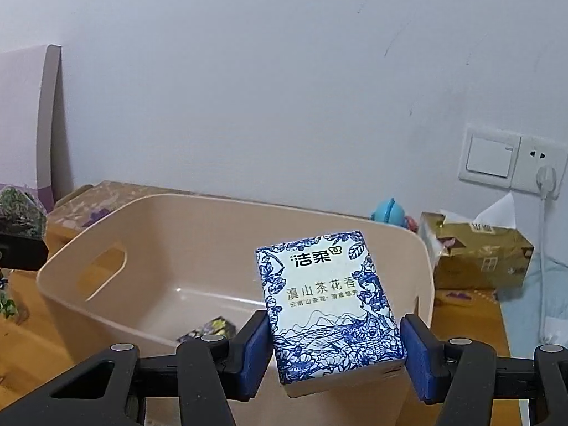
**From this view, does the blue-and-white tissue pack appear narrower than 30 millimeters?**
no

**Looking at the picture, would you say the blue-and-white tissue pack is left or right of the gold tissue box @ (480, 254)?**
left

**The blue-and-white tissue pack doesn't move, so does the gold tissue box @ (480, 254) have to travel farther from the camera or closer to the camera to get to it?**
closer

